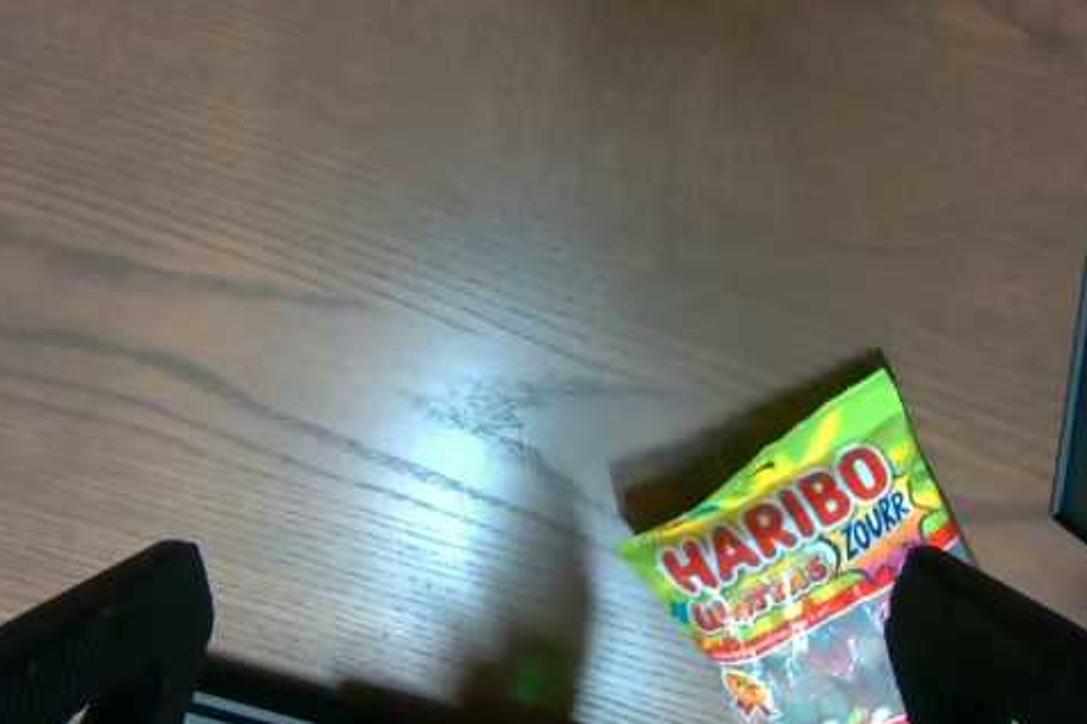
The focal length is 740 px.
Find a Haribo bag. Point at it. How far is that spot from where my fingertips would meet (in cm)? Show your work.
Where the fingertips would meet: pixel (533, 583), depth ≈ 9.5 cm
Haribo bag: pixel (773, 567), depth ≈ 32.5 cm
Ahead = object depth − fingertip depth = 32.5 − 9.5 = 23.0 cm
Right of the fingertips ≈ 10.3 cm
Down from the fingertips ≈ 7.4 cm
Distance = √(ahead² + right² + down²) = √(23.0² + 10.3² + 7.4²) = 26.3 cm
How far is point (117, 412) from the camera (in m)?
0.359
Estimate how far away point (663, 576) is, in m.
0.334
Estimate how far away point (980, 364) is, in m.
0.329
